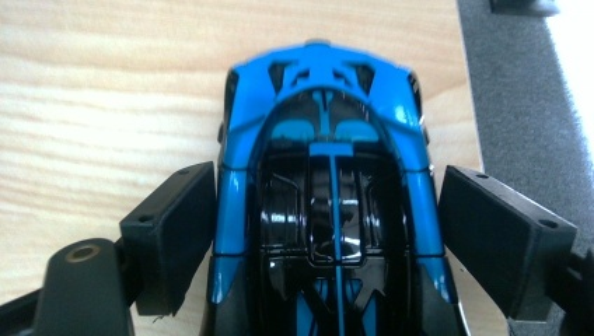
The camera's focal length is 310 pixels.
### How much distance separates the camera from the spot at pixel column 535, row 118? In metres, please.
approx. 0.866 metres

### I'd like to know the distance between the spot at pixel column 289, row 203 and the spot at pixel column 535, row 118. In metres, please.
approx. 1.056 metres

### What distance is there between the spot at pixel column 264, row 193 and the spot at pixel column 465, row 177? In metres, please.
approx. 0.053 metres

